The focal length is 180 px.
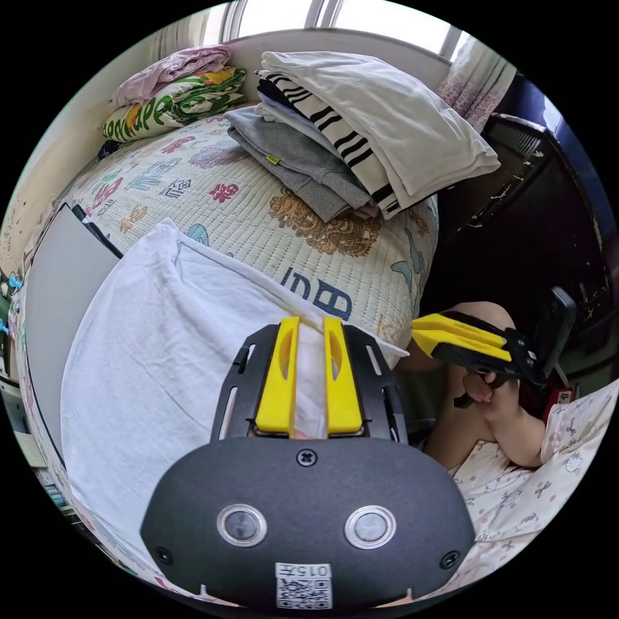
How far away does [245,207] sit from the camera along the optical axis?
0.29 m

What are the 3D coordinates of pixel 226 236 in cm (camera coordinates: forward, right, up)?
(26.8, -14.4, 13.4)

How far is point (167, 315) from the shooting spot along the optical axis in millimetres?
187

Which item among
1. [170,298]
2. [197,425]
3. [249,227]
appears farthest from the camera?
[249,227]

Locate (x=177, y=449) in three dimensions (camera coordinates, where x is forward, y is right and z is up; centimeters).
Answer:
(13.4, -14.9, -14.6)

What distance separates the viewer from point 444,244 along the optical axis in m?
0.59

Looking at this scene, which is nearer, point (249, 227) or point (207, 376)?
point (207, 376)

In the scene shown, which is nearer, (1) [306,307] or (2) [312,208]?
(1) [306,307]

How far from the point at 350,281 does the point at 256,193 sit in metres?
0.26

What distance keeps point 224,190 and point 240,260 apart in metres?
0.21

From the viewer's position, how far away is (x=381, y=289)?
0.28 m

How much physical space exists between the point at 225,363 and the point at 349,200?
0.31 m

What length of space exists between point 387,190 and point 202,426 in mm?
429

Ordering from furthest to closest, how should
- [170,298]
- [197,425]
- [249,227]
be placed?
[249,227] → [170,298] → [197,425]

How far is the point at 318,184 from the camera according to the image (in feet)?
0.91

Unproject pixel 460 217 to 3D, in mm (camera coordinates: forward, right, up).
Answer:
(495, 558, 375)

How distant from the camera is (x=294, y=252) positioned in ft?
0.90

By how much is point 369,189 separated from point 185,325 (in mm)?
350

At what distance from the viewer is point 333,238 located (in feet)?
0.96

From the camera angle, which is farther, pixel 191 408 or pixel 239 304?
pixel 239 304

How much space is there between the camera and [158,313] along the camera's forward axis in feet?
0.61

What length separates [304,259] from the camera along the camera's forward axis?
0.888ft

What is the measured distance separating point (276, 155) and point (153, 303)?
36.5cm
